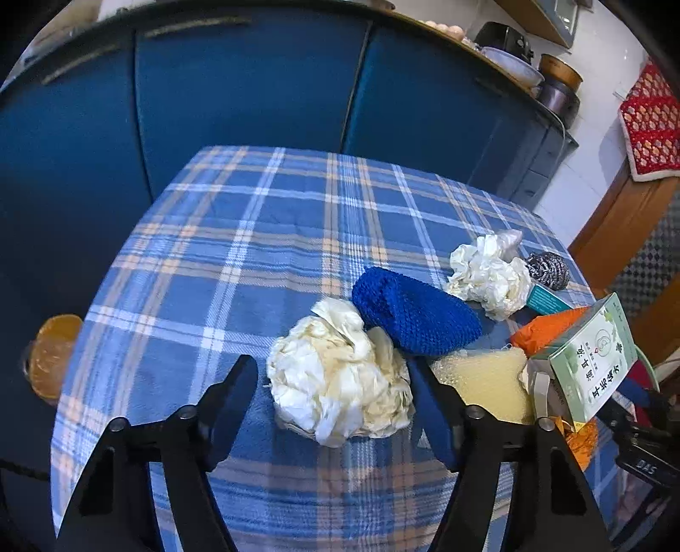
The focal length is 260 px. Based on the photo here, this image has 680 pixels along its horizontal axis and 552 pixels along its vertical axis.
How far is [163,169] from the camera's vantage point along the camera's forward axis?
347mm

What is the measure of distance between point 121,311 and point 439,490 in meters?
0.22

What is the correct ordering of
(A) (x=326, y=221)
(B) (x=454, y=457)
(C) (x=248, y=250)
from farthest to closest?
1. (A) (x=326, y=221)
2. (C) (x=248, y=250)
3. (B) (x=454, y=457)

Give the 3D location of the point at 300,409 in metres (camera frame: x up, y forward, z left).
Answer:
(-0.042, 0.086, 0.012)

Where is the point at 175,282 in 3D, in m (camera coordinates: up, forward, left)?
(0.005, 0.152, 0.105)

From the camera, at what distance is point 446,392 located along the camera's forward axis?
0.08 meters

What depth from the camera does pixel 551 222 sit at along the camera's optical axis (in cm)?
102.1

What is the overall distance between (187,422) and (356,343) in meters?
0.07

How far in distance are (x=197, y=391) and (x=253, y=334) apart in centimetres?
4.5

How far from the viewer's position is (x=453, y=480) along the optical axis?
0.10m

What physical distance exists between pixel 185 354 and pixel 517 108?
0.94 meters

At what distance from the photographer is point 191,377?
0.388 feet

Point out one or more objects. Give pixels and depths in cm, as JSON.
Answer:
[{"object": "blue plaid tablecloth", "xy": [238, 263], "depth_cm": 17.0}, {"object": "yellow sponge", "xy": [489, 382], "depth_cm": 11.9}, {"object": "steel scourer", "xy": [548, 270], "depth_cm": 19.2}, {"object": "blue knitted cloth", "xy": [415, 316], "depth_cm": 10.5}]

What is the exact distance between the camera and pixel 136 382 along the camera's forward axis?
107mm

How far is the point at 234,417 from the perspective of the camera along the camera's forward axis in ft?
0.27

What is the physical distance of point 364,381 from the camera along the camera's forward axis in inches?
3.52

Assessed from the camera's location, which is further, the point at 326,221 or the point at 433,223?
the point at 433,223

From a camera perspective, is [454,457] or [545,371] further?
[545,371]
